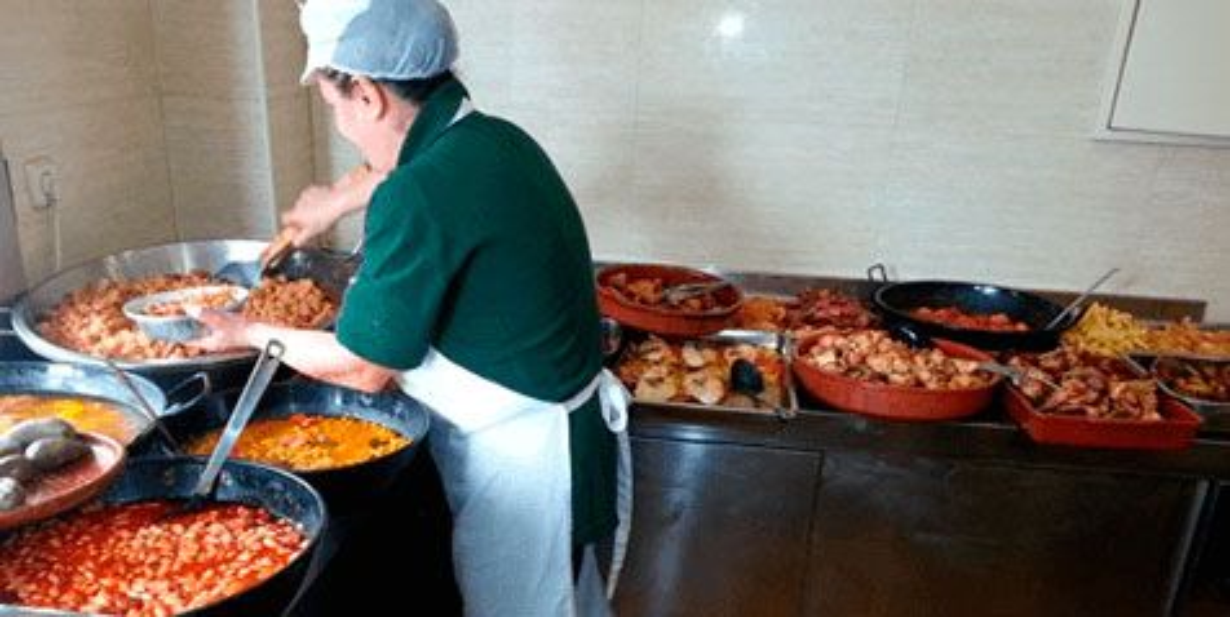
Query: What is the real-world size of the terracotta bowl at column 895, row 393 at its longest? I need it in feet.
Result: Approximately 1.3ft.
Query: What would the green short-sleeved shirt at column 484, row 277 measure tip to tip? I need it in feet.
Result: Approximately 2.4ft.
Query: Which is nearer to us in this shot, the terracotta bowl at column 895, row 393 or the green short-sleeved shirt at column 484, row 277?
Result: The green short-sleeved shirt.
